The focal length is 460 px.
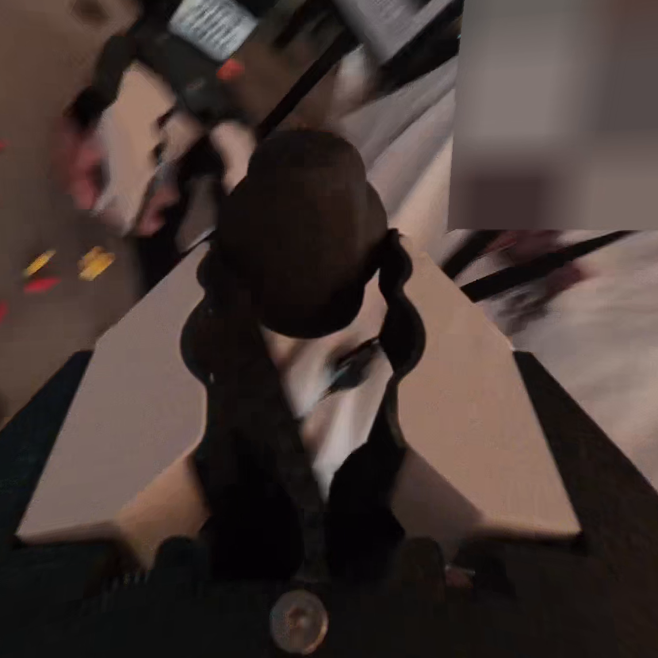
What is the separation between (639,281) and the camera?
0.314m

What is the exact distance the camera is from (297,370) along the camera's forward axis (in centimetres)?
38.2

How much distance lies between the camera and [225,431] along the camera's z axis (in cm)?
29.5

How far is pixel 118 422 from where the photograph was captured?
77mm

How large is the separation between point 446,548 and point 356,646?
24 mm

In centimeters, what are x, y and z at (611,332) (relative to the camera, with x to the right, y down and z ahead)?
(18.1, 0.1, 31.2)

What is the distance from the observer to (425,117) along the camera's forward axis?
1.211 ft

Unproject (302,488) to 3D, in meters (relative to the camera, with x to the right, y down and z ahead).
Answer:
(-0.020, 0.106, 0.320)

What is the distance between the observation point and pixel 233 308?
362 millimetres

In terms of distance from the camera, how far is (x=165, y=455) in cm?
7.1

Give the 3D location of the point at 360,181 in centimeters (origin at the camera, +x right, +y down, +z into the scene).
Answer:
(0.7, -3.7, 11.2)

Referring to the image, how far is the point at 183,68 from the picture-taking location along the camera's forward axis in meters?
0.251

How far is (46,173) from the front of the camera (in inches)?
12.35
